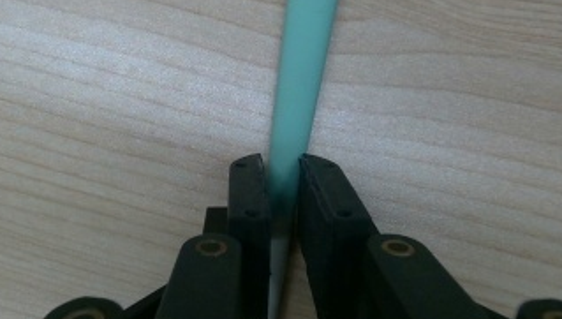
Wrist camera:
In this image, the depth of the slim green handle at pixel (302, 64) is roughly 9.1 cm.
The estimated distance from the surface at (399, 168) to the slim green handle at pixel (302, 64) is 4.8 cm.
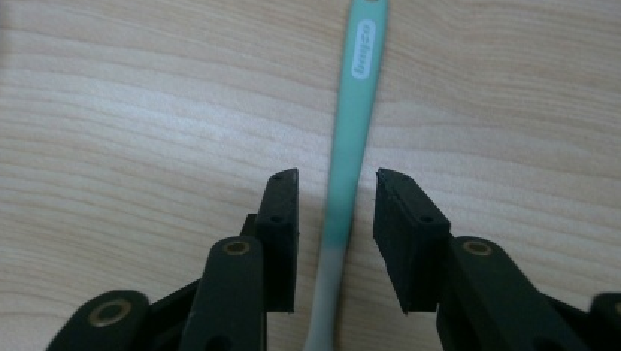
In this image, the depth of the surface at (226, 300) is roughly 5.4 cm.
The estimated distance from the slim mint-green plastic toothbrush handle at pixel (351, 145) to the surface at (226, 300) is 8.5 cm.
